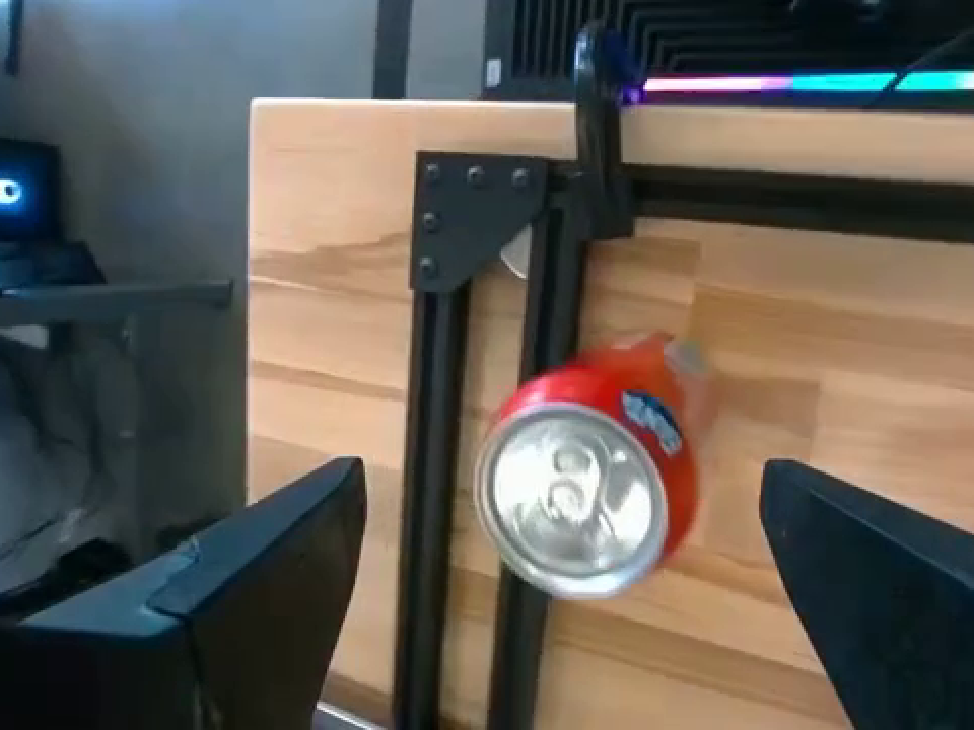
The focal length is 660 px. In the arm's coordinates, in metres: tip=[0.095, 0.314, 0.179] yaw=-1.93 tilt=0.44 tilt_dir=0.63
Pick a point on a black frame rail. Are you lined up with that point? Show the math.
Black frame rail: at (490, 195)
Spot straight below the gripper: (637, 422)
Error right in the picture ≈ -0.080 m
Error up in the picture ≈ 0.074 m
Picture right, in the arm's axes = (cos(yaw), sin(yaw)) = (cos(-1.93), sin(-1.93)) = (-0.352, -0.936)
Picture up, in the arm's axes = (-sin(yaw), cos(yaw)) = (0.936, -0.352)
Move = error right × picture right + error up × picture up = -0.080 × (-0.352, -0.936) + 0.074 × (0.936, -0.352) = (0.097, 0.049) m
Target = tip + move = (0.095, 0.314) + (0.097, 0.049) = (0.192, 0.363) m
Length of the move = √(0.097² + 0.049²) = 0.109 m
Lined up (within 0.02 m)? 0.109 ≥ 0.02, so no
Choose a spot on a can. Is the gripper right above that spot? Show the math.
Can: at (585, 469)
Spot straight below the gripper: (637, 422)
Error right in the picture ≈ -0.013 m
Error up in the picture ≈ -0.013 m
Picture right, in the arm's axes = (cos(yaw), sin(yaw)) = (cos(-1.93), sin(-1.93)) = (-0.352, -0.936)
Picture up, in the arm's axes = (-sin(yaw), cos(yaw)) = (0.936, -0.352)
Move = error right × picture right + error up × picture up = -0.013 × (-0.352, -0.936) + (-0.013) × (0.936, -0.352) = (-0.008, 0.017) m
Target = tip + move = (0.095, 0.314) + (-0.008, 0.017) = (0.087, 0.331) m
Length of the move = √((-0.008)² + 0.017²) = 0.019 m
Lined up (within 0.02 m)? 0.019 < 0.02, so yes
